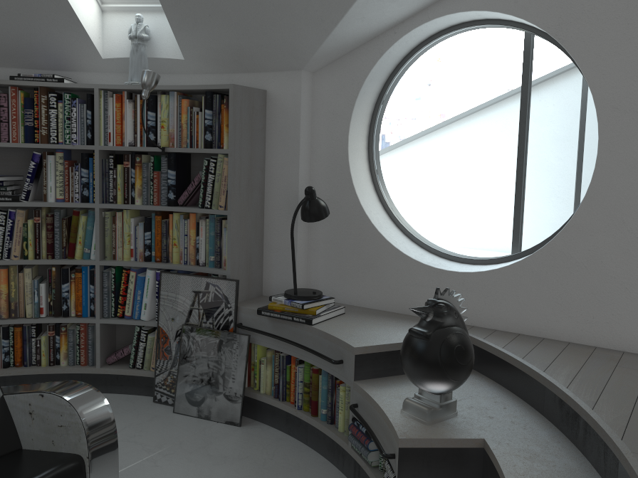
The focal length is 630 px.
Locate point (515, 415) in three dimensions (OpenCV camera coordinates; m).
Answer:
(0.87, 0.78, 2.78)

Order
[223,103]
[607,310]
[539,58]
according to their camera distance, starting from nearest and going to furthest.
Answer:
1. [607,310]
2. [223,103]
3. [539,58]

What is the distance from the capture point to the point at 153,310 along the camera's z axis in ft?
14.0

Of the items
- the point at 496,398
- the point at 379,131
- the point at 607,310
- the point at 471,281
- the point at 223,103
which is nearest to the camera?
the point at 496,398

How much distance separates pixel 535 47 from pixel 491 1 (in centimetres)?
4956

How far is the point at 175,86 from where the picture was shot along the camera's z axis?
397 centimetres

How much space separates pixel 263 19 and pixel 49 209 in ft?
6.49

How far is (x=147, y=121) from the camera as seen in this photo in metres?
4.09

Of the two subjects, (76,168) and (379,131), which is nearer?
(76,168)

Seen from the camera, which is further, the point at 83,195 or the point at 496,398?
the point at 83,195

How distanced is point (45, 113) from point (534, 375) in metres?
3.32

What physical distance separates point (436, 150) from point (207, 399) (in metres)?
21.0

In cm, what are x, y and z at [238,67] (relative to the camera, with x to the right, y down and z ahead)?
(-53, -112, 413)

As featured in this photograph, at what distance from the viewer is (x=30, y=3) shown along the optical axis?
380 centimetres

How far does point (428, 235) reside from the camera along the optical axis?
23999mm

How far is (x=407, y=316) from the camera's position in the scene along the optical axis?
3783 mm

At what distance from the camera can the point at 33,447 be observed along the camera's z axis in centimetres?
263

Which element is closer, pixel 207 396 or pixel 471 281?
pixel 471 281

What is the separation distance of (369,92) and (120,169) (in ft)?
5.58

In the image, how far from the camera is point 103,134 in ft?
13.5

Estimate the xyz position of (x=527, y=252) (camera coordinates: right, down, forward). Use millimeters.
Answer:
(1215, 77, 3664)

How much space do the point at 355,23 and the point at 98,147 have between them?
6.06 feet

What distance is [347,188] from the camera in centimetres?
398
